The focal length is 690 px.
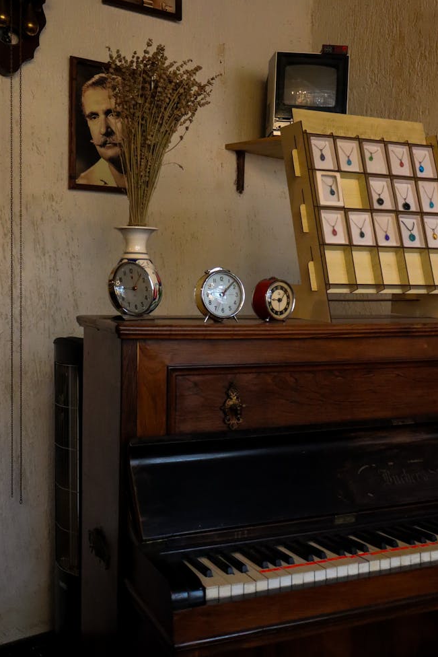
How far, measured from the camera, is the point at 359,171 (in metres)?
2.31

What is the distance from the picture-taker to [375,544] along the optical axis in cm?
178

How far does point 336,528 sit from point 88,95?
1.90 metres

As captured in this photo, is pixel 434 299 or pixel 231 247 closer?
pixel 434 299

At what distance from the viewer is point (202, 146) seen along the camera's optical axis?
308 centimetres

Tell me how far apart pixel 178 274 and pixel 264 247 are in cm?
50

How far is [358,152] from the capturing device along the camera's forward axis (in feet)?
7.65

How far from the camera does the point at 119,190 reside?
112 inches

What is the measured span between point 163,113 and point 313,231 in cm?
60

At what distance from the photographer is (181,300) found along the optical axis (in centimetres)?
305

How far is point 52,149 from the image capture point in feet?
8.80

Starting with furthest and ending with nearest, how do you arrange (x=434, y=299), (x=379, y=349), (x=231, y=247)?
(x=231, y=247)
(x=434, y=299)
(x=379, y=349)

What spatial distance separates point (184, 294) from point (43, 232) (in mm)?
692

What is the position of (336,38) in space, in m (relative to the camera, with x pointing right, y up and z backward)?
(0.56, 1.38, -3.27)

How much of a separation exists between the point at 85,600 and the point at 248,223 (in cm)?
181

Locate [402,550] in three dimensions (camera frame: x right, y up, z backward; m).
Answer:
(0.46, -0.56, -1.76)

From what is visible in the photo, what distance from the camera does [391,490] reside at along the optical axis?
1984 millimetres

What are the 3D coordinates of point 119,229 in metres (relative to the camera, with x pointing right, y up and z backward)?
(-0.30, 0.30, -2.07)

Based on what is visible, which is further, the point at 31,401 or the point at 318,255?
the point at 31,401

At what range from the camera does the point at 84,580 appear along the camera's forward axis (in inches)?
86.5

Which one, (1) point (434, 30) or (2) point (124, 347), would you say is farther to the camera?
(1) point (434, 30)

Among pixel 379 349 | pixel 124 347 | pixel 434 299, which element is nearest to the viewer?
pixel 124 347

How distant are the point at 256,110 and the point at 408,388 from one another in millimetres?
1679
